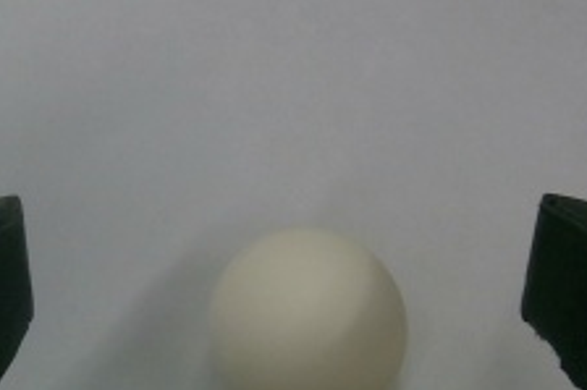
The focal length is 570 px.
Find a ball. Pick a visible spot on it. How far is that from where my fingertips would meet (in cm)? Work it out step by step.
Where the fingertips would meet: at (266, 223), depth ~ 11.4 cm
Ball: at (310, 331), depth ~ 10.4 cm
Forward = object depth - fingertip depth = 10.4 - 11.4 = -1.0 cm
Right of the fingertips ~ 0.7 cm
Down from the fingertips ~ 1.9 cm
Distance = sqrt(forward**2 + right**2 + down**2) = sqrt((-1.0)**2 + 0.7**2 + 1.9**2) = 2.3 cm
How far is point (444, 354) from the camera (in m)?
0.142
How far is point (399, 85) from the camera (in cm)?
19.5
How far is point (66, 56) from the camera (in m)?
0.190
